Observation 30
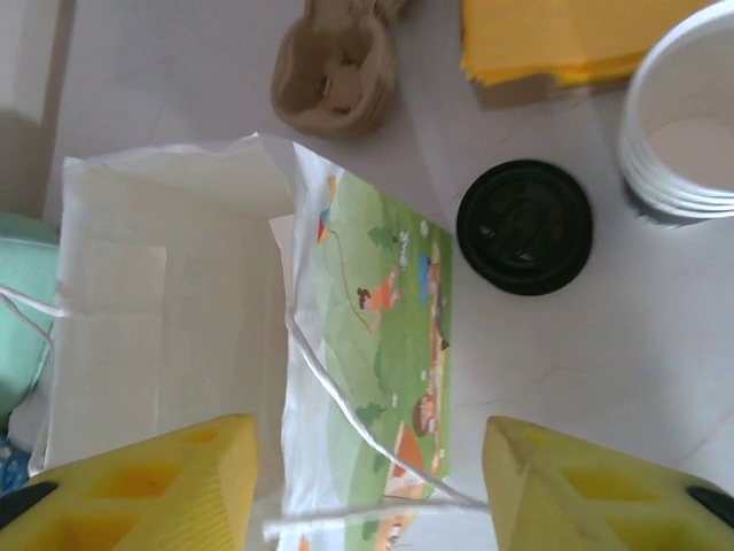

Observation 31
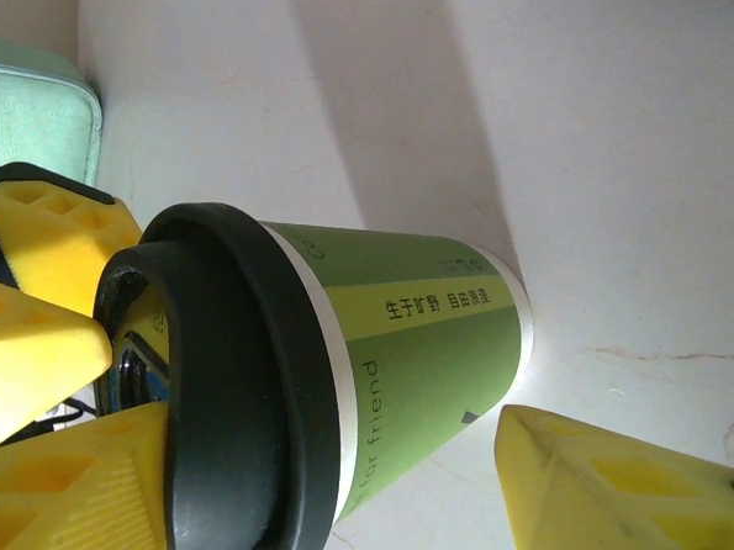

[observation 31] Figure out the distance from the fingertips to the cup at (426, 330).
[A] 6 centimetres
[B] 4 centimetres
B
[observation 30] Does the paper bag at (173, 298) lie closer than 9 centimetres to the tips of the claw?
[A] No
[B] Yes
A
